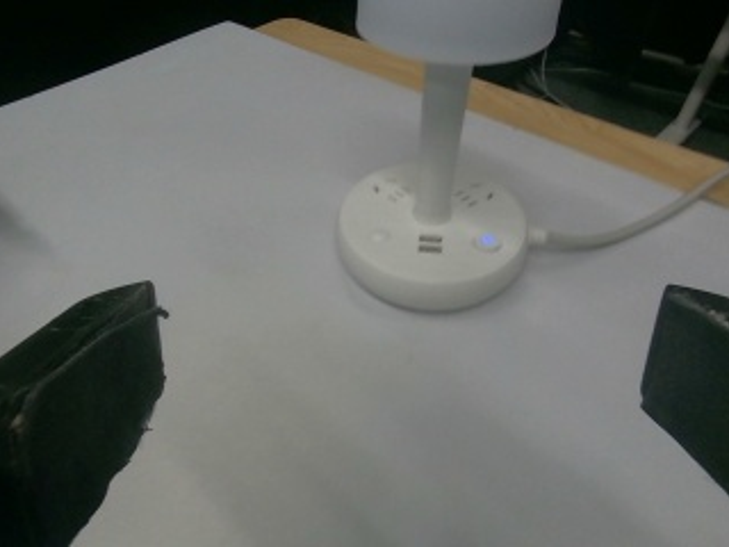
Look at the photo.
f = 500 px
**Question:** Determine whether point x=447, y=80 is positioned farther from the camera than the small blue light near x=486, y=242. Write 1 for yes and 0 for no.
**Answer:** 0

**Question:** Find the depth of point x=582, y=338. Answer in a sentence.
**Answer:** I'd say 0.281 m.

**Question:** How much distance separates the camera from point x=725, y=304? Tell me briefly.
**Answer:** 0.080 m from the camera.

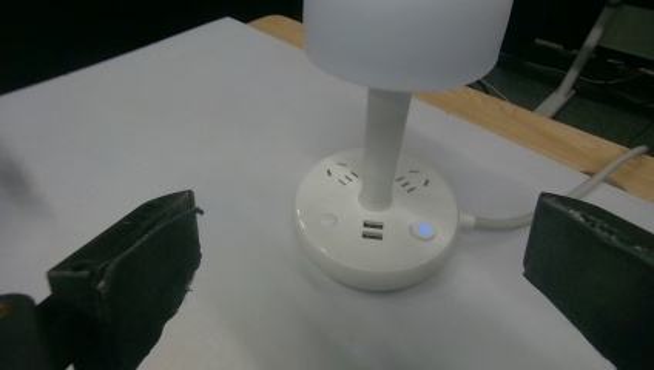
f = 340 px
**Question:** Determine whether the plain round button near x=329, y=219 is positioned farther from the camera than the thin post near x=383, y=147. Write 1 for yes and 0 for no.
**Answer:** 1

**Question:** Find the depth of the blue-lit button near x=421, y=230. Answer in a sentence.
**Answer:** I'd say 0.217 m.

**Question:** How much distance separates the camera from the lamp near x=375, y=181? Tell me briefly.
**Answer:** 0.212 m from the camera.

